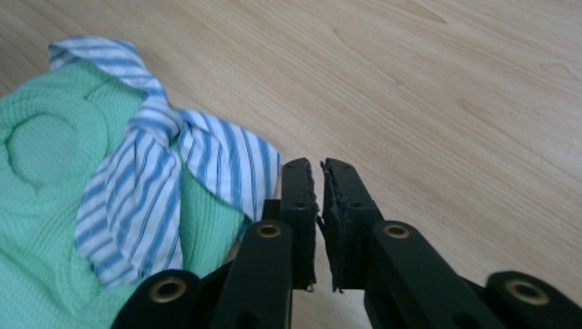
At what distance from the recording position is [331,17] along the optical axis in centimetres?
20.0

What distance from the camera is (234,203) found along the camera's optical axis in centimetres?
12.9

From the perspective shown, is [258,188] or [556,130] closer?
[258,188]

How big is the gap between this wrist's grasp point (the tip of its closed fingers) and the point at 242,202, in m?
0.035

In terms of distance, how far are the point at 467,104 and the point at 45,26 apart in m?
0.278

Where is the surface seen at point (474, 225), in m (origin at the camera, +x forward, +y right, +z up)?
(0.144, 0.089, -0.029)

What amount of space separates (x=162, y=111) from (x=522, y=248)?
0.183 meters

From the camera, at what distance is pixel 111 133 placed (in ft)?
0.512

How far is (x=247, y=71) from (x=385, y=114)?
86 mm

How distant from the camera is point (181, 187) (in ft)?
0.437

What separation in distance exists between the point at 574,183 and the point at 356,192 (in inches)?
5.60

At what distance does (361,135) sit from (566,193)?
0.105m

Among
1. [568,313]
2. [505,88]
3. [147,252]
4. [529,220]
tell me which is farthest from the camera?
[505,88]

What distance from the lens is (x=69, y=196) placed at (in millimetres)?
149

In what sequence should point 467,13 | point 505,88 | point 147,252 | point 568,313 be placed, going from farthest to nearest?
point 467,13 → point 505,88 → point 147,252 → point 568,313

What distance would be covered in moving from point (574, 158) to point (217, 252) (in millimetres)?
187

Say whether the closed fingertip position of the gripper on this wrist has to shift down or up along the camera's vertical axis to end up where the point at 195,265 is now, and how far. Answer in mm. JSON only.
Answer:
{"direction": "down", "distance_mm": 35}

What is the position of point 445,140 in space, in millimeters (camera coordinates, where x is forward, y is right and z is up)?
(161, 85, 14)

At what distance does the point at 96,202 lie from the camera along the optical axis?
13.4cm

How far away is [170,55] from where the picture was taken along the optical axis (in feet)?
0.623

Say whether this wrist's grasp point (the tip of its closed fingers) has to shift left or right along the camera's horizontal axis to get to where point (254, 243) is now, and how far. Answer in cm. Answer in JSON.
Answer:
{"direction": "left", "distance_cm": 1.7}

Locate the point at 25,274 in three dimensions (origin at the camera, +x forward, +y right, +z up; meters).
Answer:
(0.133, -0.119, -0.049)

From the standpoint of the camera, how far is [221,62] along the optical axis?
0.186 metres

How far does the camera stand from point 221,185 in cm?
13.2

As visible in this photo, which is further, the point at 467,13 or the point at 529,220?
the point at 467,13

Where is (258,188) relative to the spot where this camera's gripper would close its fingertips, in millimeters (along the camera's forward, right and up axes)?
(22, -23, -2)

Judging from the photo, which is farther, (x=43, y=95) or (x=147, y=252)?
(x=43, y=95)
